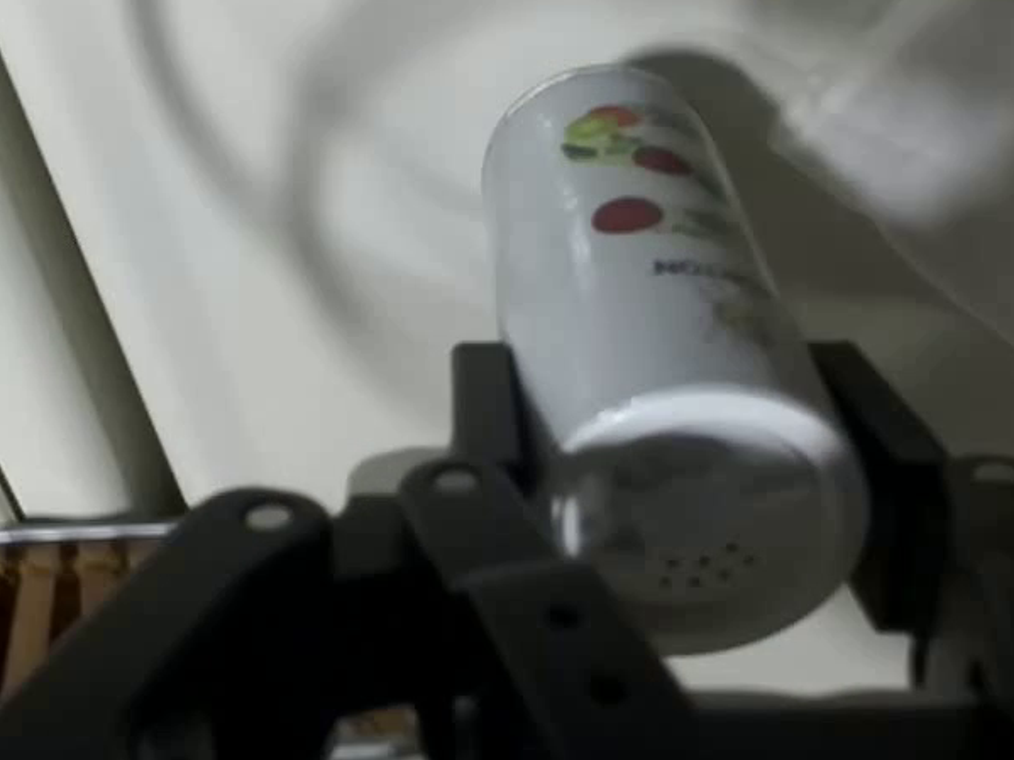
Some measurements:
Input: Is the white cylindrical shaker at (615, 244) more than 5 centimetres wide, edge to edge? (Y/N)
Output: N
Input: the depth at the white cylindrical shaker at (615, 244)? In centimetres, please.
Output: About 16.3 centimetres from the camera.
